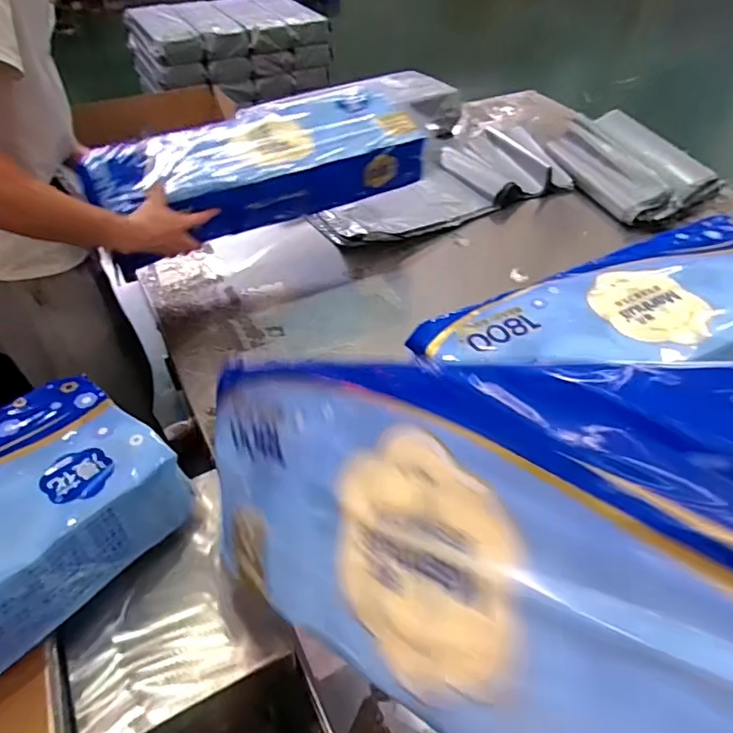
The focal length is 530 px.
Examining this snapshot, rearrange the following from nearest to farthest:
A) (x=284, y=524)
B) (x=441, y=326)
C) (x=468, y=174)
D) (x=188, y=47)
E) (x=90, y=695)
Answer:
1. (x=284, y=524)
2. (x=90, y=695)
3. (x=441, y=326)
4. (x=468, y=174)
5. (x=188, y=47)

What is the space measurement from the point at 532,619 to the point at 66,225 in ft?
2.348

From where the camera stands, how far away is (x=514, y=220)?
128.2cm

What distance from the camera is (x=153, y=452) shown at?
52.5 centimetres

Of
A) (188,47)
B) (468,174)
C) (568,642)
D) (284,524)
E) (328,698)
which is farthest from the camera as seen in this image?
(188,47)

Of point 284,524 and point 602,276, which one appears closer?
point 284,524

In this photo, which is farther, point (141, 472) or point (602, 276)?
point (602, 276)

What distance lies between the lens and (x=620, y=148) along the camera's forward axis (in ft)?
4.212

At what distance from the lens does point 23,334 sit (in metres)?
0.821

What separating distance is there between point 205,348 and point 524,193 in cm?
85.1

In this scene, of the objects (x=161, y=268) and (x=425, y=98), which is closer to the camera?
(x=161, y=268)

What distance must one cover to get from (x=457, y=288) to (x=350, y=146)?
0.371 metres

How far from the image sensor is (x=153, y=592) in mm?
552

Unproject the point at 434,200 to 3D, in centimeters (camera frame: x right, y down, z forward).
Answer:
(15.7, -38.4, 122.5)

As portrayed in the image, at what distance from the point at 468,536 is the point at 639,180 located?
123.5 centimetres

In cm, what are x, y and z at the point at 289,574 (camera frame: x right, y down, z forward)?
(-5.9, 16.0, 40.7)

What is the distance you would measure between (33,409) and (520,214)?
1.105 metres

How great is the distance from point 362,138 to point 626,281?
0.532 metres

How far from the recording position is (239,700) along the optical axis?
0.749 m

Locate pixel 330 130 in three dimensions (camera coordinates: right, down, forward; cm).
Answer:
(-6.6, -43.1, 96.8)

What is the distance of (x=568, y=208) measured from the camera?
1.290 meters

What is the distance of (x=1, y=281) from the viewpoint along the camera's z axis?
2.501ft

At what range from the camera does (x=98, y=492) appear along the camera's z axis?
494mm
